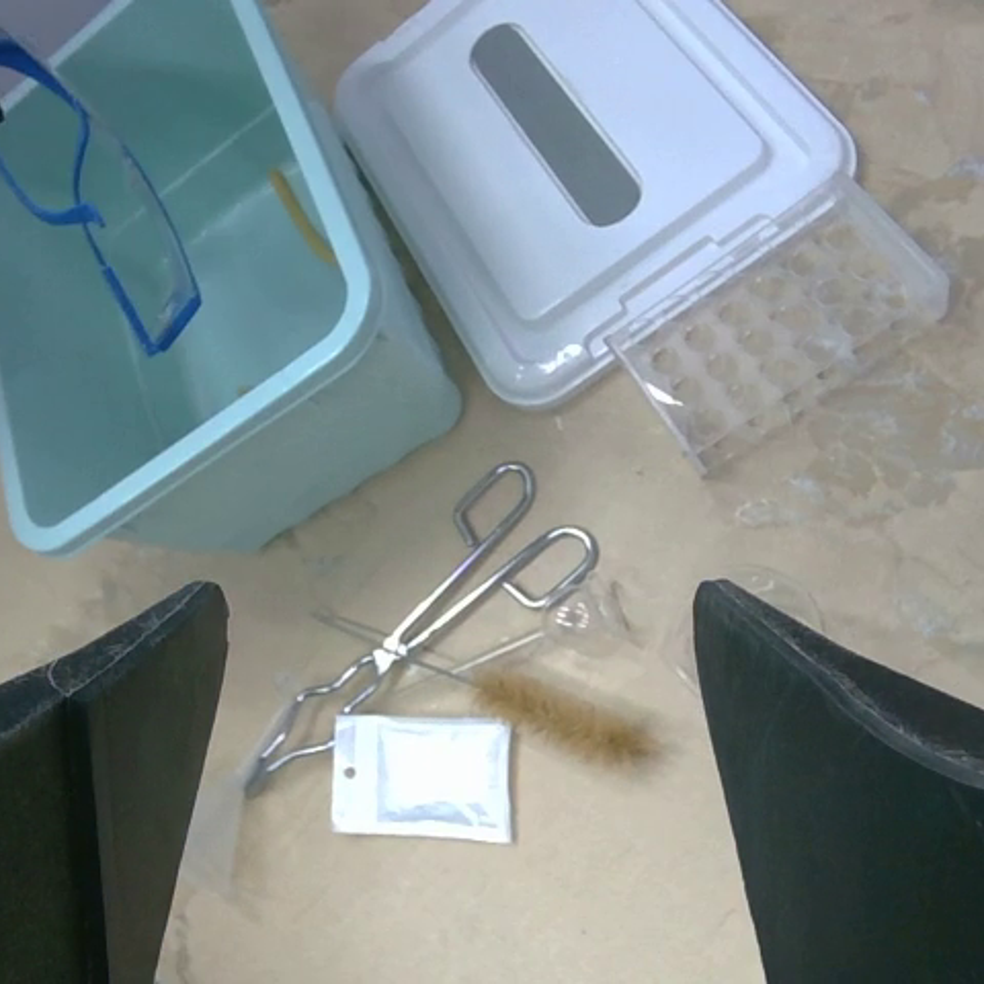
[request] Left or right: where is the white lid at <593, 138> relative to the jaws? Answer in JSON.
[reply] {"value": "right"}
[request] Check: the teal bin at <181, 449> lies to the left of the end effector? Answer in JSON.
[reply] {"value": true}
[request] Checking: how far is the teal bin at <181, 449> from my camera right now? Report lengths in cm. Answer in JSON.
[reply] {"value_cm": 38.2}
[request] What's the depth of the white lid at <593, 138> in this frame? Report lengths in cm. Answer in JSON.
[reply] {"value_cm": 48.7}
